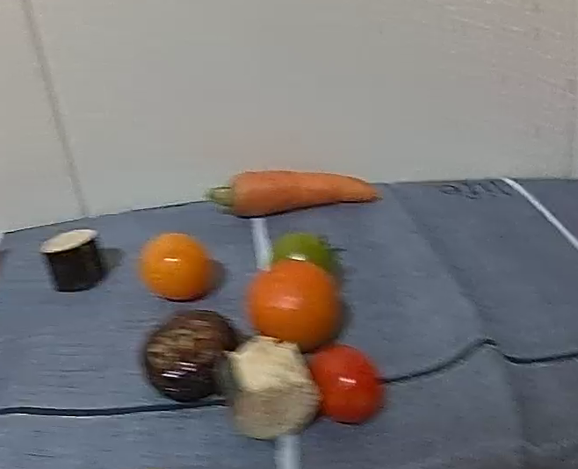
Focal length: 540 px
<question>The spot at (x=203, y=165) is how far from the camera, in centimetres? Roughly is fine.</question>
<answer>38 centimetres</answer>
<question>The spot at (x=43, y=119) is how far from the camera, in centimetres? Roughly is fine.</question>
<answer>35 centimetres</answer>
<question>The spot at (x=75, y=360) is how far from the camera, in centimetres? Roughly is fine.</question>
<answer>23 centimetres</answer>
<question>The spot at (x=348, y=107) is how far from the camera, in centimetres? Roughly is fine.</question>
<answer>37 centimetres</answer>
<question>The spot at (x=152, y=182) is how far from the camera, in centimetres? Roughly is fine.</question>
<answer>38 centimetres</answer>
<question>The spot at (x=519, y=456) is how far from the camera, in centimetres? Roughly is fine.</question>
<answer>16 centimetres</answer>
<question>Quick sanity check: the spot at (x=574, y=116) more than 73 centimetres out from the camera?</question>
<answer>no</answer>
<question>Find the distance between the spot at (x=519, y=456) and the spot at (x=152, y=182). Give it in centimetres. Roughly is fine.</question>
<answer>30 centimetres</answer>
